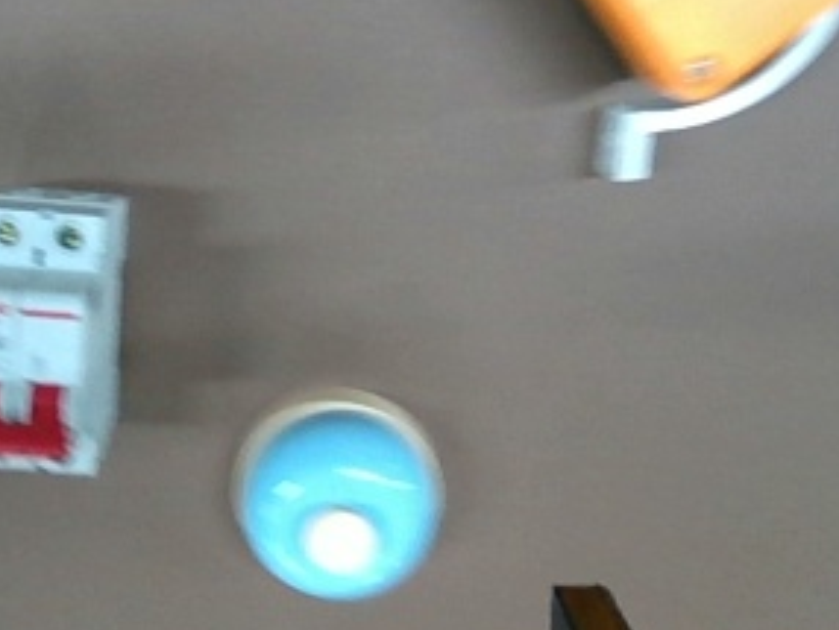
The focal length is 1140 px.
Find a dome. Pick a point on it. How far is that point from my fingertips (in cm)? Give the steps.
Where the fingertips would meet: pixel (237, 616), depth ≈ 16.4 cm
Dome: pixel (335, 496), depth ≈ 33.1 cm
Forward = object depth - fingertip depth = 33.1 - 16.4 = 16.7 cm
Right of the fingertips ≈ 1.8 cm
Down from the fingertips ≈ 2.6 cm
Distance = √(forward² + right² + down²) = √(16.7² + 1.8² + 2.6²) = 17.0 cm
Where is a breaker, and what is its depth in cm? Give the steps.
Pixel: (36, 332)
Edges: (25, 471), (40, 193)
Size in pixels = √((40 - 25)² + (471 - 193)²) = 278 px
Physical size ≈ 7.6 cm
Depth = focal length × physical size / size in pixels = 1140 × 7.6 / 278 = 31.2 cm
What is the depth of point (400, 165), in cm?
34.9
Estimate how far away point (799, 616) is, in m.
0.381
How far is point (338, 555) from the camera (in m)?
0.332
